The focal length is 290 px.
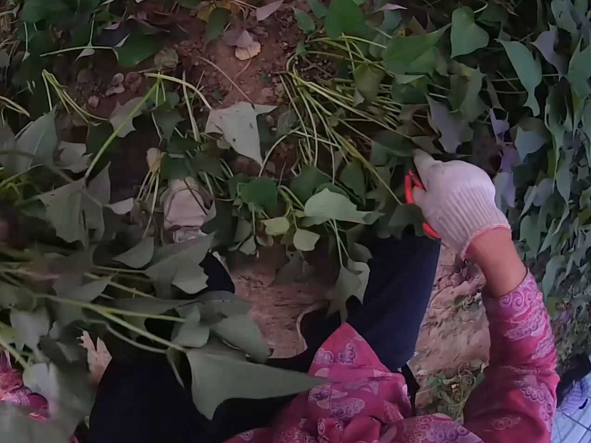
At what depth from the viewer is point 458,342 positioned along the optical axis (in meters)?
0.85

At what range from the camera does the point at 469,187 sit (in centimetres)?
24.6

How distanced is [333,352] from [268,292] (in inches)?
10.51

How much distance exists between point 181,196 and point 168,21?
0.25 m

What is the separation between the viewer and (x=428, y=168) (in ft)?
0.92

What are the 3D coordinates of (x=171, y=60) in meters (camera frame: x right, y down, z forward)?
(-0.133, -0.178, 0.256)

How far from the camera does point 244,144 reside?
0.902 ft

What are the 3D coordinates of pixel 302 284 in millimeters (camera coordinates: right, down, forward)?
(16, 136, 605)

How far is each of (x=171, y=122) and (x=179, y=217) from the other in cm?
18.2

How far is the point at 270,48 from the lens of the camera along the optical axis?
33.1 centimetres

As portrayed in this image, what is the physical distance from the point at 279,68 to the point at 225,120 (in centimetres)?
14.5

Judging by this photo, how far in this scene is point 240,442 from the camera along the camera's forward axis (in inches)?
6.78

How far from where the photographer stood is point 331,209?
0.806 feet

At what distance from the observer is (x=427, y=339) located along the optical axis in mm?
805

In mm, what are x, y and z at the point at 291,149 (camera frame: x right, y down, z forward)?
(-5, -105, 405)

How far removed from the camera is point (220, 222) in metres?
0.39
